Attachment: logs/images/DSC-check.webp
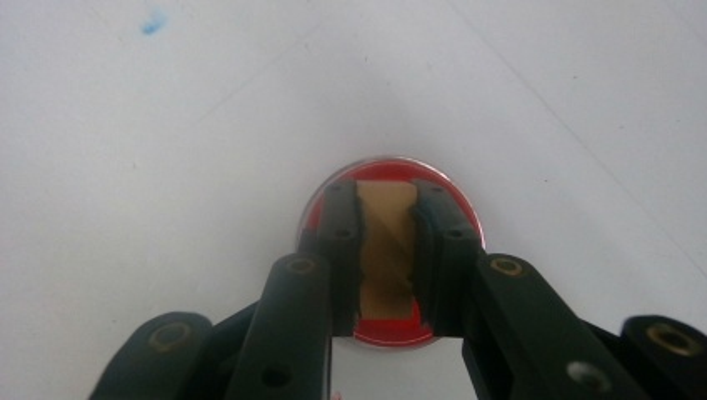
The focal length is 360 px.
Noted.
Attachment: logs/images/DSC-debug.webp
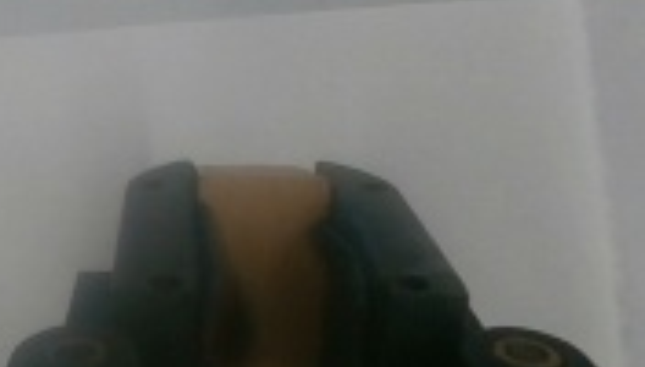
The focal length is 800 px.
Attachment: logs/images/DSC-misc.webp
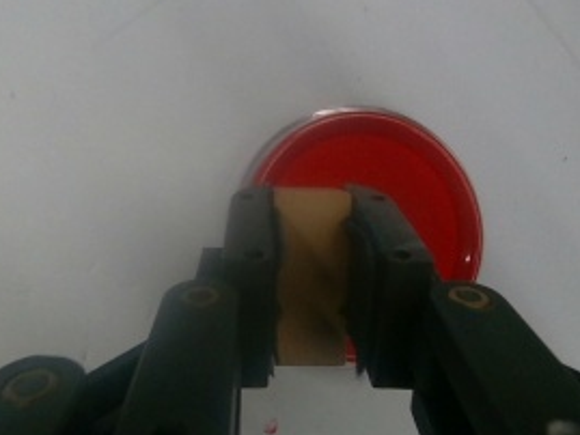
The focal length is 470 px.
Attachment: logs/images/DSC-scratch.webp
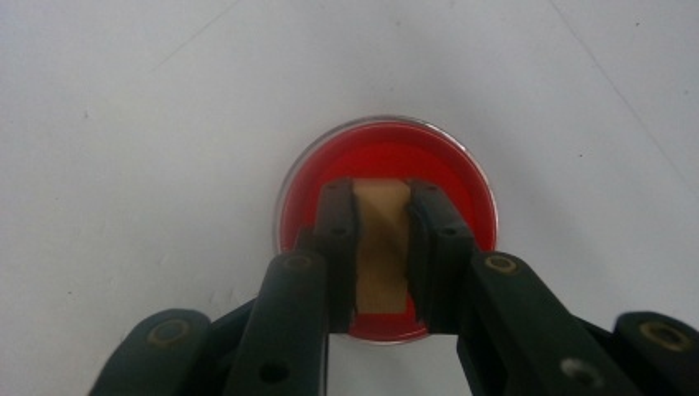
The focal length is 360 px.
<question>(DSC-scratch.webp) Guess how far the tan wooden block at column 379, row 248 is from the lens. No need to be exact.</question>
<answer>Close to 10 cm.</answer>
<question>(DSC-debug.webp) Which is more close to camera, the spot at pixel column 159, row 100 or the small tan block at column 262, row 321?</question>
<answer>The small tan block at column 262, row 321, by the look of it.</answer>
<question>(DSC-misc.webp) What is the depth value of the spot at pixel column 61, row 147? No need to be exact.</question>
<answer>14 cm or so.</answer>
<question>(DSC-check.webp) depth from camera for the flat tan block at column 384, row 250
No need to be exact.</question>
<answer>Its depth is about 10 cm.</answer>
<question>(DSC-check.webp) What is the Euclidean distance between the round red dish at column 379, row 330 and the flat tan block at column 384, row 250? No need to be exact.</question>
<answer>It comes to 6 cm.</answer>
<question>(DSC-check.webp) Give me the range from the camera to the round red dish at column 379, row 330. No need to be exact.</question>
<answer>That's 14 cm.</answer>
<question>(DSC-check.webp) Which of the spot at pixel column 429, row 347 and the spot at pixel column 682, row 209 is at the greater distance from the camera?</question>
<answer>I'd go with the spot at pixel column 682, row 209.</answer>
